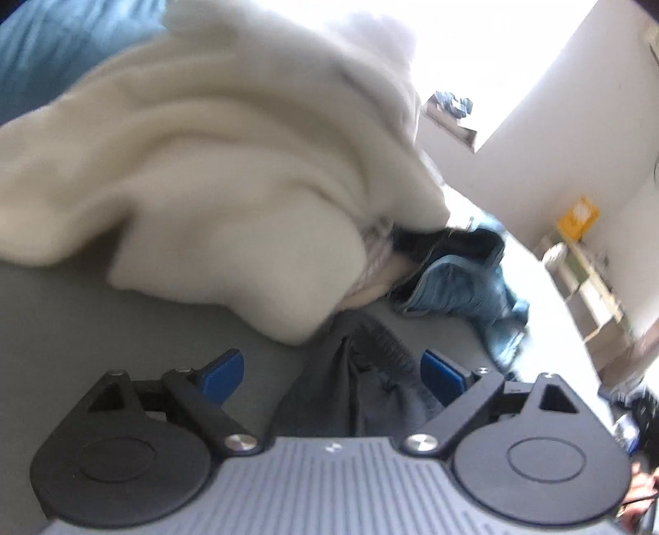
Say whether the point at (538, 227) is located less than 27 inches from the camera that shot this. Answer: No.
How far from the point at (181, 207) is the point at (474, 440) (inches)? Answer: About 6.6 inches.
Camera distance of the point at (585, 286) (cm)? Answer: About 121.4 centimeters.
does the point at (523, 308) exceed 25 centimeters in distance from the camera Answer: Yes.
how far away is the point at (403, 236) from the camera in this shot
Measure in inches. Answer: About 12.4 inches.
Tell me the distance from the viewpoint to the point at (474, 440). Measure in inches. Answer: About 2.2 inches.
